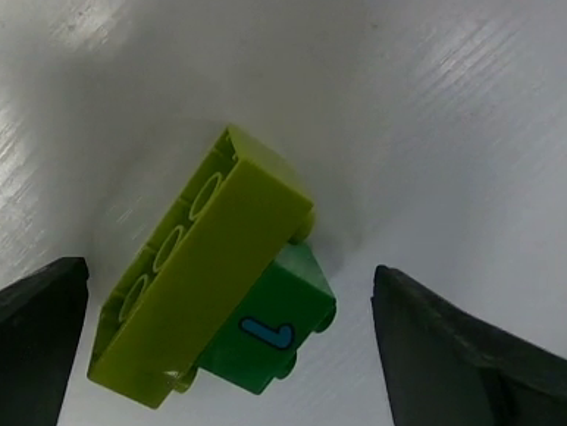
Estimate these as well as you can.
Does the hand show up to the right of the dark green lego at (287, 306) in the frame?
=> No.
In this photo, which way must the dark green lego at (287, 306) travel vertically to reach the yellow-green lego at (244, 206): up or down?
=> up
